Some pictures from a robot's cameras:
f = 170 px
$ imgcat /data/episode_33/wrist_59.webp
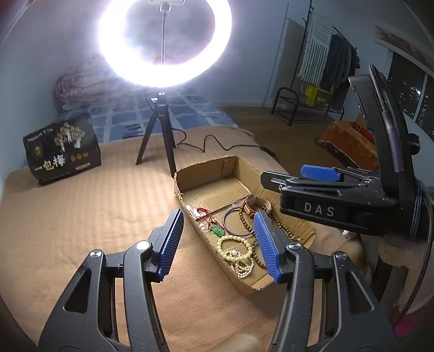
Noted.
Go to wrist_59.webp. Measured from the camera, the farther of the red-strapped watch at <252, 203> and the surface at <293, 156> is the surface at <293, 156>.
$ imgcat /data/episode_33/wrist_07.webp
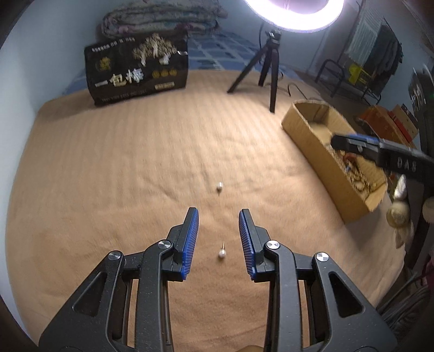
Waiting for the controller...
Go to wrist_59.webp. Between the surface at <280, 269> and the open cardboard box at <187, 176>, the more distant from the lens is the open cardboard box at <187, 176>.
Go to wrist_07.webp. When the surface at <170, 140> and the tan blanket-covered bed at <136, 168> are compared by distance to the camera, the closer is the tan blanket-covered bed at <136, 168>.
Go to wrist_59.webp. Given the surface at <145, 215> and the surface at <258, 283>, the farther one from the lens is the surface at <145, 215>.
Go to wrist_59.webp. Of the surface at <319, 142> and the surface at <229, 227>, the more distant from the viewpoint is the surface at <319, 142>.
